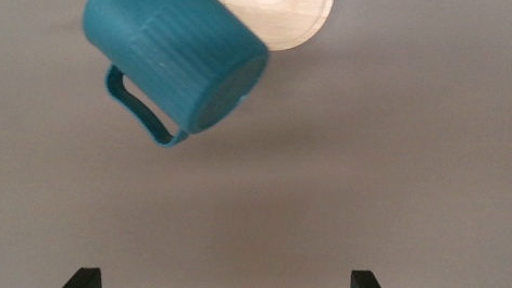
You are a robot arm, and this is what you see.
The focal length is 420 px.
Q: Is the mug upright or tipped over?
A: Tipped over on its side
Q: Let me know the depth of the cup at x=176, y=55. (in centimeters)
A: about 23.7 centimetres
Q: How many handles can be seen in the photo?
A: There is one handle in view.
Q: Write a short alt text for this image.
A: Teal mug and round wooden-looking item on a plain surface
